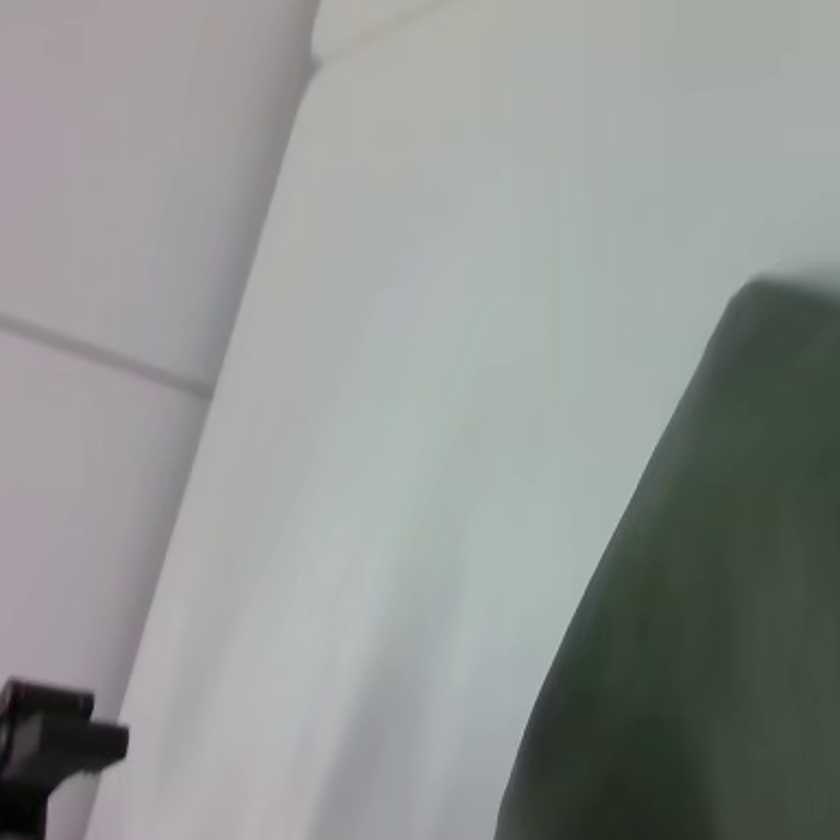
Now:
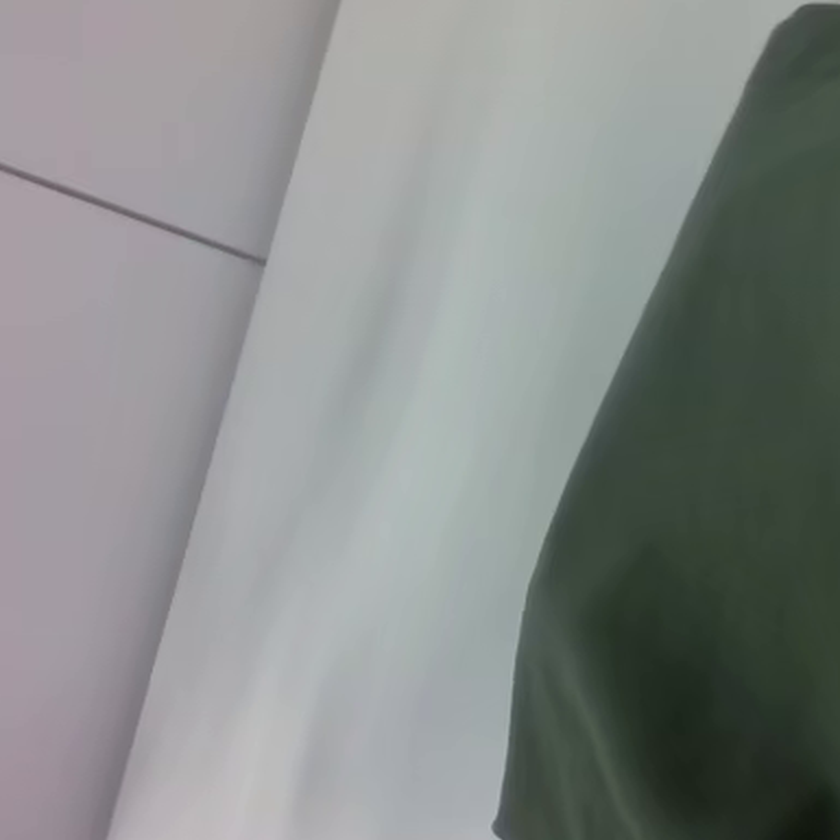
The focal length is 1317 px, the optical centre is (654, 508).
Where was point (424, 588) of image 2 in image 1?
[379, 768]
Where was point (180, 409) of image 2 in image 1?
[119, 542]
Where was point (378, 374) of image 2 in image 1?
[331, 539]
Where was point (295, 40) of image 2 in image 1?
[245, 184]
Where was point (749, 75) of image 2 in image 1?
[705, 329]
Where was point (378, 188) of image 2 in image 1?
[332, 350]
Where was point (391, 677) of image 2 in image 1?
out of view
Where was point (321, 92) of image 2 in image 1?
[271, 238]
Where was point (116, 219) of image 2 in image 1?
[63, 358]
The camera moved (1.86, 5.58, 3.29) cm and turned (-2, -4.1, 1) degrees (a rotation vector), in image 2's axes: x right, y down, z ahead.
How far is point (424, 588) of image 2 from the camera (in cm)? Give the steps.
Same point in image 1: (379, 768)
Lens distortion: small
With the camera's turn undone = (379, 768) rotated by (2, 4.1, -1) degrees = (482, 722)
Shift in y = 722 - 588 = 134 px
Pixels from centre = 722 - 508 = 214 px
Depth = (focal length * move down - pixels from centre * move ahead) / shift = (1317 * 5.58 - 214 * 3.29) / 134 = (7348.86 - 704.06) / 134 = 6644.8 / 134 = 49.6 cm
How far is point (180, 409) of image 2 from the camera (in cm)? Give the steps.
Same point in image 1: (119, 542)
Lens distortion: small
With the camera's turn undone = (119, 542) rotated by (2, 4.1, -1) degrees = (226, 504)
Shift in y = 504 - 409 = 95 px
Pixels from centre = 504 - 508 = -4 px
Depth = (focal length * move down - pixels from centre * move ahead) / shift = (1317 * 5.58 - (-4) * 3.29) / 95 = (7348.86 - (-13.16)) / 95 = 7362.02 / 95 = 77.5 cm
